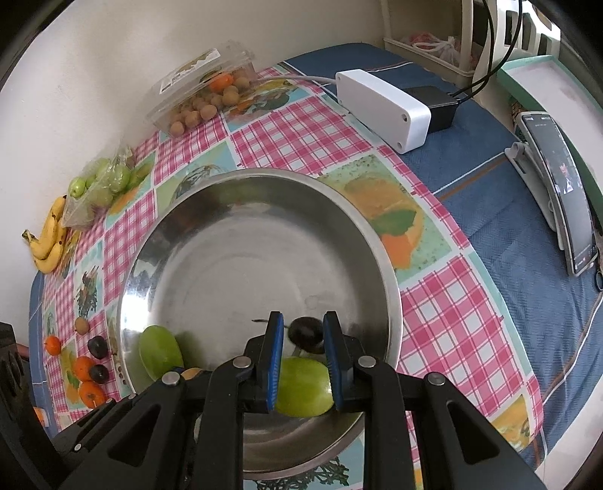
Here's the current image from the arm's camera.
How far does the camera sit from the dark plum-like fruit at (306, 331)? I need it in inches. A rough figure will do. Maybe 5 in.
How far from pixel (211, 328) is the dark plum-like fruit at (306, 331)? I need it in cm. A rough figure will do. ~9 cm
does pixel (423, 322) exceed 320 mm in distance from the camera No.
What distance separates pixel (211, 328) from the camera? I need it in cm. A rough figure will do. Roughly 17 cm.
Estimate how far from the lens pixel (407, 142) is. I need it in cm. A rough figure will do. 17 cm.
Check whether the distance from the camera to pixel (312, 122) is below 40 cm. Yes.
